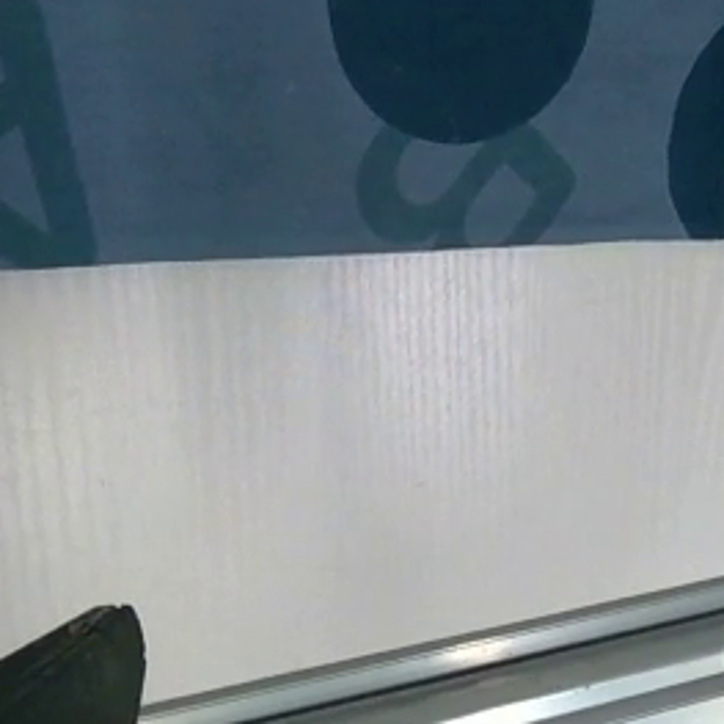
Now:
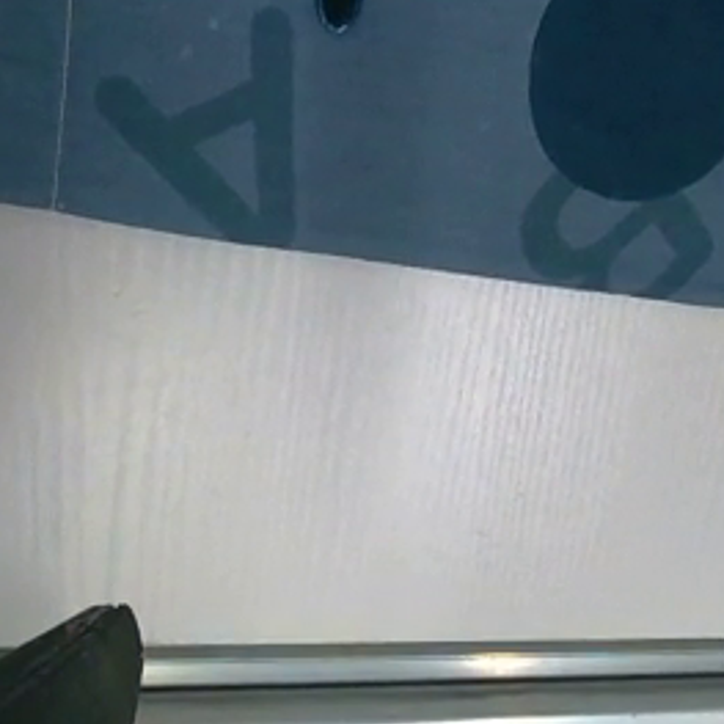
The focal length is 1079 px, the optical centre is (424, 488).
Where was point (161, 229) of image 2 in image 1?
out of view
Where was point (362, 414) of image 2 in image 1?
[221, 432]
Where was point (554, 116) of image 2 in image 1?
[369, 62]
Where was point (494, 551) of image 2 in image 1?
[400, 550]
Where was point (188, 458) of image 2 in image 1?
[34, 518]
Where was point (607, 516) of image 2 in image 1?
[515, 488]
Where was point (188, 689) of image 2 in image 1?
out of view
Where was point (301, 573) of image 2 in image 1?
[191, 616]
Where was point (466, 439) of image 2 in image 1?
[344, 436]
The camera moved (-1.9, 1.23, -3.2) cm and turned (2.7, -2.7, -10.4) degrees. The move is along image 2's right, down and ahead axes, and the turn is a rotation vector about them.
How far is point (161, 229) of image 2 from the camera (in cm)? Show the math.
Match in image 1: out of view, so can't triangulate
Depth by eye ≈ 27.7 cm
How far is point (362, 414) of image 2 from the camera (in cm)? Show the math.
Match in image 1: (221, 432)
Lens distortion: small
Without the rotation = (221, 432) rotated by (-2.7, 2.7, 10.4) degrees = (282, 452)
Parallax in x = 282 − 362 = -80 px
Pixels from centre = 282 − 424 = -142 px
Depth = (focal length × move right − pixels from centre × move ahead) / parallax = (1079 × (-1.9) − (-142) × (-3.2)) / (-80) = (-2050.1 − 454.4) / (-80) = -2504.5 / (-80) = 31.3 cm
